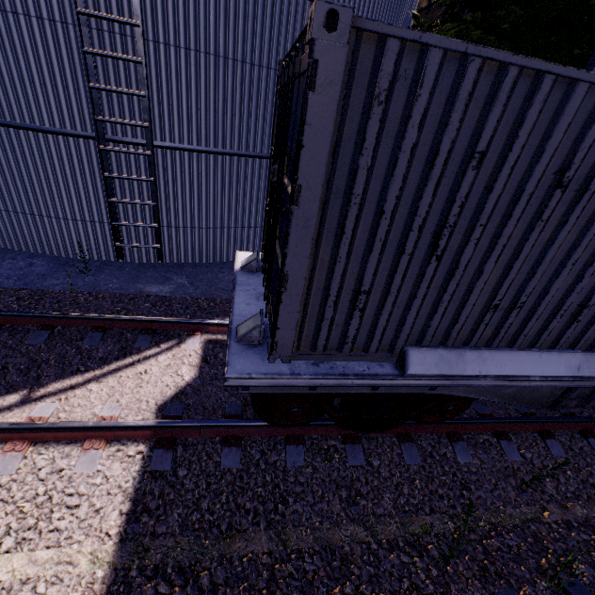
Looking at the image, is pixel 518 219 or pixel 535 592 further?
pixel 535 592

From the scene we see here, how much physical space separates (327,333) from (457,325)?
136 centimetres

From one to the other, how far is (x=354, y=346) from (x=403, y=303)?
0.66 m

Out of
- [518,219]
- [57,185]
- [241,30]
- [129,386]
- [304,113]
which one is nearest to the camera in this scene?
[304,113]

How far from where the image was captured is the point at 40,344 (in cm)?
466

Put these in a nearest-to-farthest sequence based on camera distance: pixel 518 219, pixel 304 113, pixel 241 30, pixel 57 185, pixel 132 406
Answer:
pixel 304 113, pixel 518 219, pixel 132 406, pixel 241 30, pixel 57 185

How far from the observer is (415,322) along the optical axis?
3.04 meters

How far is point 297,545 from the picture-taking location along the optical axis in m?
3.09

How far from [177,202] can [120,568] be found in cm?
659

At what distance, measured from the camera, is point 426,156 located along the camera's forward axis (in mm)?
2204

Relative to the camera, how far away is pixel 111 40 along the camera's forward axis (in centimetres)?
541

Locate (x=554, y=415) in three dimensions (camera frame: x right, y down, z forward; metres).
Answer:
(4.21, 1.94, 4.98)

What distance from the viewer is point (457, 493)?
373cm

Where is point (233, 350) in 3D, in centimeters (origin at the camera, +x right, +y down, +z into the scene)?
(-64, 54, 304)

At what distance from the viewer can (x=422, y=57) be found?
1.87m

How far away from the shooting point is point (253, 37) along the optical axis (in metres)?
6.10

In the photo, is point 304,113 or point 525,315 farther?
point 525,315

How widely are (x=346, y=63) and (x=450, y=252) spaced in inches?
66.5

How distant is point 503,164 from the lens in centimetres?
228

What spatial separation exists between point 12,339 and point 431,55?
20.7 ft

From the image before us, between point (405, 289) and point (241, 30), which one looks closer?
point (405, 289)

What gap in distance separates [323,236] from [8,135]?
296 inches

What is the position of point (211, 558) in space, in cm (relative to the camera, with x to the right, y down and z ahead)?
(-82, 249, 288)
